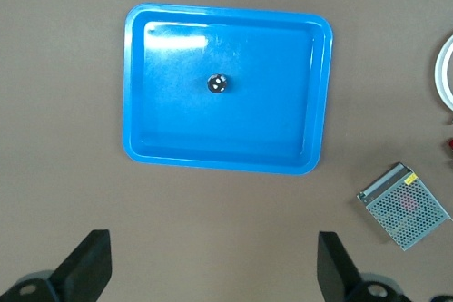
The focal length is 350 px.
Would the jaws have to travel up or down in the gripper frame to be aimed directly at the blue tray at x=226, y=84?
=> up
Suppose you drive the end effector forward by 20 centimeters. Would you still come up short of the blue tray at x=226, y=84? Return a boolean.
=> true
